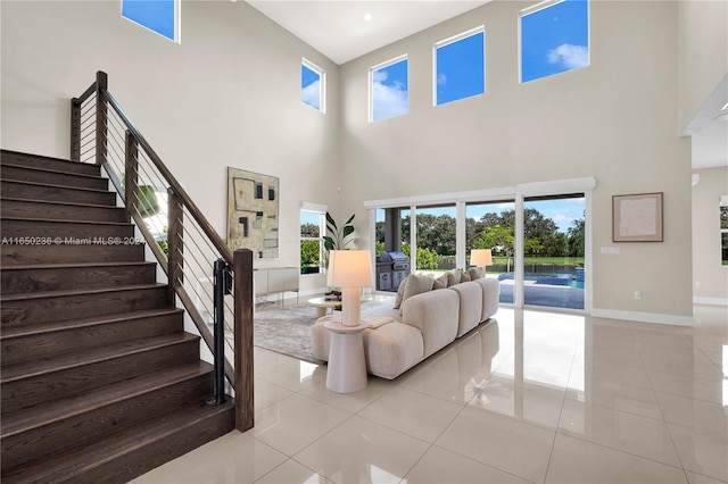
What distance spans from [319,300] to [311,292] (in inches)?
115

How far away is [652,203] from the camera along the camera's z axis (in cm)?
520

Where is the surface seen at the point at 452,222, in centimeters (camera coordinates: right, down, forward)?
(188, -43, 721)

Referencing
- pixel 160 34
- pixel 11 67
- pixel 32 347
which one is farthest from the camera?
pixel 160 34

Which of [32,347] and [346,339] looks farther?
[346,339]

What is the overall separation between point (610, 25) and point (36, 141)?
8.47 metres

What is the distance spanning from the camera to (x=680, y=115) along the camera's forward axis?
15.9 ft

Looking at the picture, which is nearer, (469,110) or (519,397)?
(519,397)

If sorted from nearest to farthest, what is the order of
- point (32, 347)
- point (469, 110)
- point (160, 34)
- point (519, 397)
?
point (32, 347)
point (519, 397)
point (160, 34)
point (469, 110)

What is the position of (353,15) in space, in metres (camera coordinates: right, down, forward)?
(-0.22, -4.62, 6.88)

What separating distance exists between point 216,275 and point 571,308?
236 inches

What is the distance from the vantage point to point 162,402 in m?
2.06

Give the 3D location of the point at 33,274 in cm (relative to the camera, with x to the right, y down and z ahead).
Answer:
(-225, 22, 230)

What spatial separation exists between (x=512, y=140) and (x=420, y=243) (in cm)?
282

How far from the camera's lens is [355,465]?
184cm

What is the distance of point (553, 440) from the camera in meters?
2.06

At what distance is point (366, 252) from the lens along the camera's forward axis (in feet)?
9.05

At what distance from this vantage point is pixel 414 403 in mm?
2543

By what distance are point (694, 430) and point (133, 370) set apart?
3605 millimetres

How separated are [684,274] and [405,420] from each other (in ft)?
17.4

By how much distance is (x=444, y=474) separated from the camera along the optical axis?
5.79ft

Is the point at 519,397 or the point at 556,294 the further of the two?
the point at 556,294

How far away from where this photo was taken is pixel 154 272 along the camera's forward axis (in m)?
2.87
